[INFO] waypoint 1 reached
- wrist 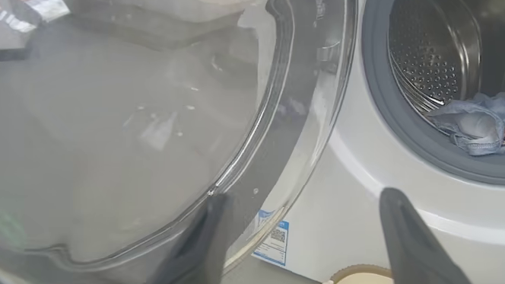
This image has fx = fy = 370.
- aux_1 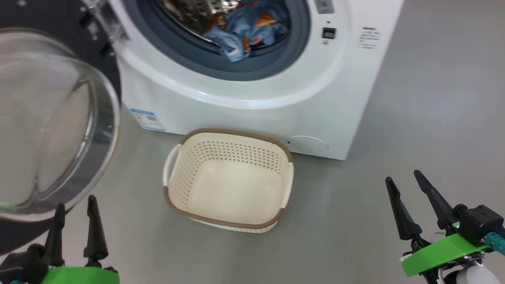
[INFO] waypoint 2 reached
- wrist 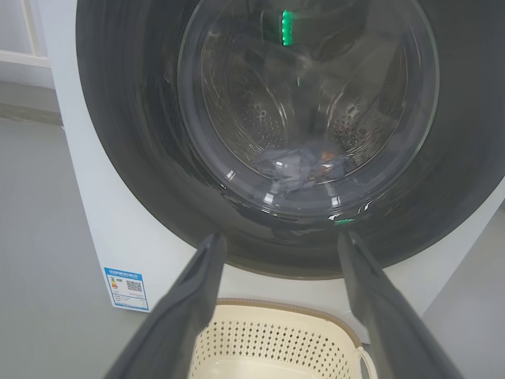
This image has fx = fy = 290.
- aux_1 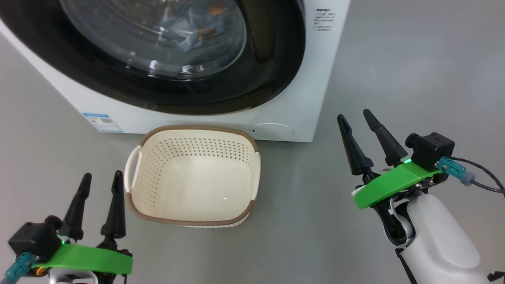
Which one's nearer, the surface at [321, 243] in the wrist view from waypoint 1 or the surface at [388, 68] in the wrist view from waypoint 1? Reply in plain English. In the comparison between the surface at [321, 243] in the wrist view from waypoint 1 and the surface at [388, 68] in the wrist view from waypoint 1, the closer to the camera is the surface at [388, 68] in the wrist view from waypoint 1.
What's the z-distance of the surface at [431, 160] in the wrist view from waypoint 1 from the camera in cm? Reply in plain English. From the look of it, the surface at [431, 160] in the wrist view from waypoint 1 is 43.5 centimeters from the camera.
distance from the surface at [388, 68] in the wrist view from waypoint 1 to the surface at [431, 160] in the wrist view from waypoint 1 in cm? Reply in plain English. The Euclidean distance from the surface at [388, 68] in the wrist view from waypoint 1 to the surface at [431, 160] in the wrist view from waypoint 1 measures 12.6 centimeters.
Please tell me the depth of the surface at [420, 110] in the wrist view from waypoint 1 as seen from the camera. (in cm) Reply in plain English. From the look of it, the surface at [420, 110] in the wrist view from waypoint 1 is 45.6 centimeters from the camera.
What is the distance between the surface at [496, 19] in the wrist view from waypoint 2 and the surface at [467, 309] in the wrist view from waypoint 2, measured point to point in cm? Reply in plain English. distance from the surface at [496, 19] in the wrist view from waypoint 2 to the surface at [467, 309] in the wrist view from waypoint 2 is roughly 68.0 centimeters
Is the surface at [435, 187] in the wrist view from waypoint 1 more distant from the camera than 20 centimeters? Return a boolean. true
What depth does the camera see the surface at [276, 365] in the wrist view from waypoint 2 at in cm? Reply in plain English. The surface at [276, 365] in the wrist view from waypoint 2 has a depth from the camera of 52.2 centimeters.
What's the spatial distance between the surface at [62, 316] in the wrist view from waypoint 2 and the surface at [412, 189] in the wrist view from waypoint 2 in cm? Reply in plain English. The Euclidean distance from the surface at [62, 316] in the wrist view from waypoint 2 to the surface at [412, 189] in the wrist view from waypoint 2 measures 63.8 centimeters.
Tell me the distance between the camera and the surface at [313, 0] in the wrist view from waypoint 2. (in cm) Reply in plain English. The scene depth at the surface at [313, 0] in the wrist view from waypoint 2 is 28.3 centimeters.
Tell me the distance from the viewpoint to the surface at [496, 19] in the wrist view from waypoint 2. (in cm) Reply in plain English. From the lens, the surface at [496, 19] in the wrist view from waypoint 2 is about 22.1 centimeters away.
